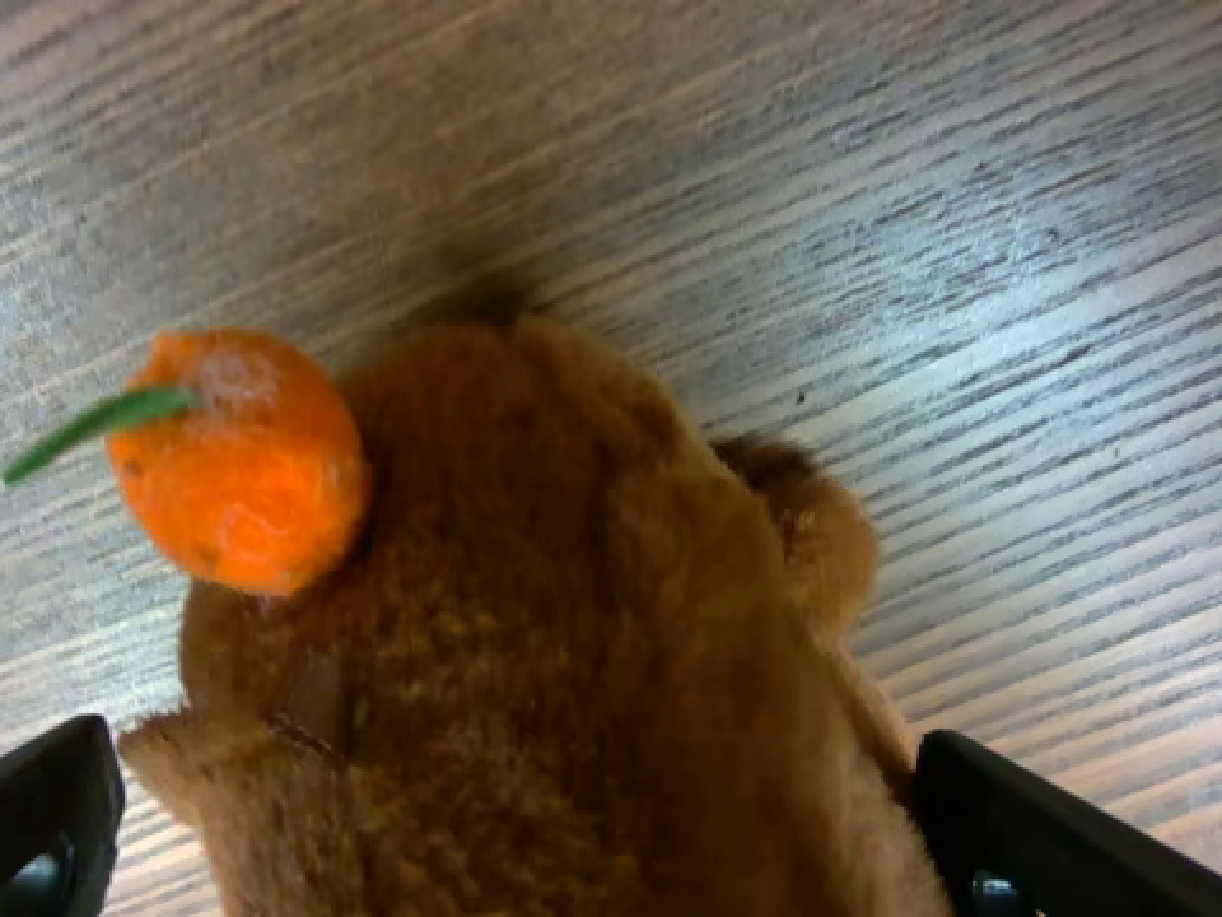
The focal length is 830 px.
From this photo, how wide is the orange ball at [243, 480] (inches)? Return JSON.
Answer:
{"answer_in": 0.8}
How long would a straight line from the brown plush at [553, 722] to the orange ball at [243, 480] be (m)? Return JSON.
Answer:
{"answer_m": 0.035}
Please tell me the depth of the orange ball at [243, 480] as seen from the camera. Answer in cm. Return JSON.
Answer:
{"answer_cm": 7.3}
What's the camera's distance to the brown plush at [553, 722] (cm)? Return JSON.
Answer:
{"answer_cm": 7.5}
